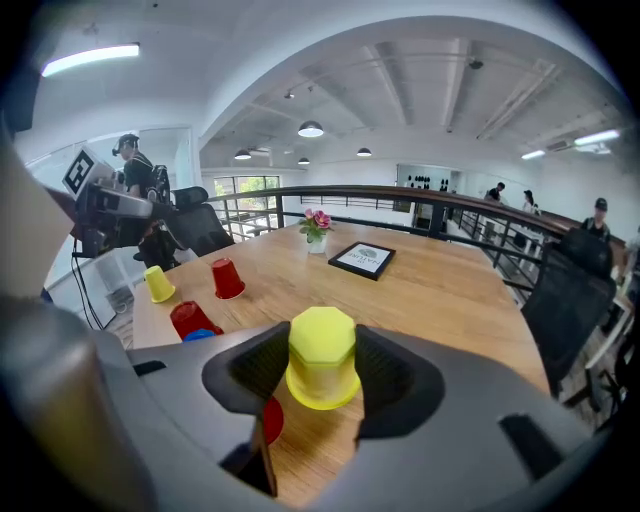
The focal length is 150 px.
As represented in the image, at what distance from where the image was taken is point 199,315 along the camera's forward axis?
172 mm

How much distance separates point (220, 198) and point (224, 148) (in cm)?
373.8

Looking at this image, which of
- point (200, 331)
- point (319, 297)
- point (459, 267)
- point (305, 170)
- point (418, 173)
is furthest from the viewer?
point (305, 170)

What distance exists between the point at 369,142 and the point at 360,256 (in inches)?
242.14

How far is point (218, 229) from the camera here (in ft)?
3.830

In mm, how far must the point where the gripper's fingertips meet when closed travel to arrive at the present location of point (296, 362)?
29

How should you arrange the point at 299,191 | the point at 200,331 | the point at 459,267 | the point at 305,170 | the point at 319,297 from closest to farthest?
the point at 200,331
the point at 319,297
the point at 459,267
the point at 299,191
the point at 305,170

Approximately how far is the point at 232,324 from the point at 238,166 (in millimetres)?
6065

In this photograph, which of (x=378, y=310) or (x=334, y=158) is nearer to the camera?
(x=378, y=310)

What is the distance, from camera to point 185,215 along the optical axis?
912mm

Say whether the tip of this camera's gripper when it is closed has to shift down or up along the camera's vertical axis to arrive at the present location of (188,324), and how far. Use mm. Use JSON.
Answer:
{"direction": "down", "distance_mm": 44}

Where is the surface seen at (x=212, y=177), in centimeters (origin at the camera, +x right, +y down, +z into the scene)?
(-375.9, -259.0, 415.7)

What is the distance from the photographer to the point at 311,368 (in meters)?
0.080

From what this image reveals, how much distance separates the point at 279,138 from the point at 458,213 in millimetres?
6726

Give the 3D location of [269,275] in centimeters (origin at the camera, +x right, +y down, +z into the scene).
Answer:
(-14.5, 6.0, 39.4)

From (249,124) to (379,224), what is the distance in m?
5.231

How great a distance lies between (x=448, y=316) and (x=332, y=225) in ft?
2.317

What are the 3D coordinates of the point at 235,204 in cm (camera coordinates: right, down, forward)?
(-331.6, -186.0, 512.6)

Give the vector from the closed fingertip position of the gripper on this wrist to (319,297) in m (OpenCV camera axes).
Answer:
(-0.001, 0.042, 0.211)

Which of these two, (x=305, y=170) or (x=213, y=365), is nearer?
(x=213, y=365)

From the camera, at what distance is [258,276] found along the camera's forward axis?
0.390m

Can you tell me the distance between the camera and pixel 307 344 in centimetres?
8.7

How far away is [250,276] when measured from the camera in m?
0.387

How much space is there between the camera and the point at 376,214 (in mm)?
5604

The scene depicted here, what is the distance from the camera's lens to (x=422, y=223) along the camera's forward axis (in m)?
4.435

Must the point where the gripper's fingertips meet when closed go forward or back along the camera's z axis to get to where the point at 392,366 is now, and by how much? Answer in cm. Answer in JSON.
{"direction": "back", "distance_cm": 4.9}
